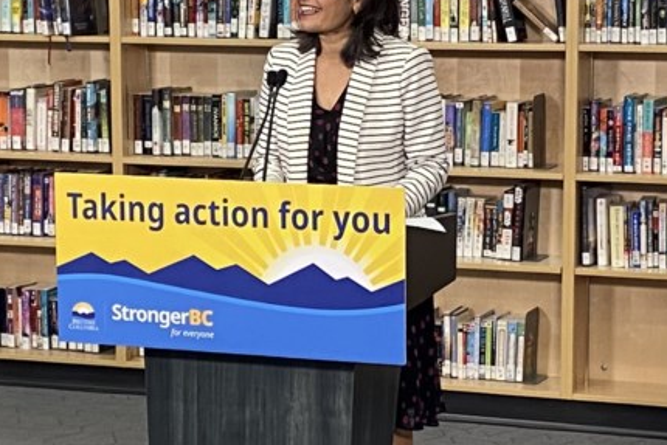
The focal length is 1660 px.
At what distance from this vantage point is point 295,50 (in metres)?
4.29

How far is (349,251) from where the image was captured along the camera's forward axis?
11.8ft

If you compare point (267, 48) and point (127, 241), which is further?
point (267, 48)

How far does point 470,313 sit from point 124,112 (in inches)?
64.1

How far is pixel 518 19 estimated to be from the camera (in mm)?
6243

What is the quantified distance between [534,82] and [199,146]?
1354 millimetres

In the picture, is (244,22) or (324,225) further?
(244,22)

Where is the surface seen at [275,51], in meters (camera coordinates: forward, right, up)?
(4.32, -0.15, 0.44)

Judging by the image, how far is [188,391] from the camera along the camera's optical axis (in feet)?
12.8

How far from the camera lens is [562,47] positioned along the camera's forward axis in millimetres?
6183

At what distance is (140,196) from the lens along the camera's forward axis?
374 cm

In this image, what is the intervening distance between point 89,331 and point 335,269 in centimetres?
62

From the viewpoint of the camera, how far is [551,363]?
21.6ft

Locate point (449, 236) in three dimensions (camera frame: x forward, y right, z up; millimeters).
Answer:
(4169, 290, -35)

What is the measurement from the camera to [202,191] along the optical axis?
12.0ft

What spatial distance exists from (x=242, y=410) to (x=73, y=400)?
2986 millimetres

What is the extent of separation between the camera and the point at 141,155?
6.77 meters

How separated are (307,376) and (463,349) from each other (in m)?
2.67

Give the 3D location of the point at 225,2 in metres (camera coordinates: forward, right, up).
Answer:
(6.57, -0.43, 0.87)

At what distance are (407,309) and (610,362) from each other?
117 inches

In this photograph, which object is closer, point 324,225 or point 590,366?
point 324,225
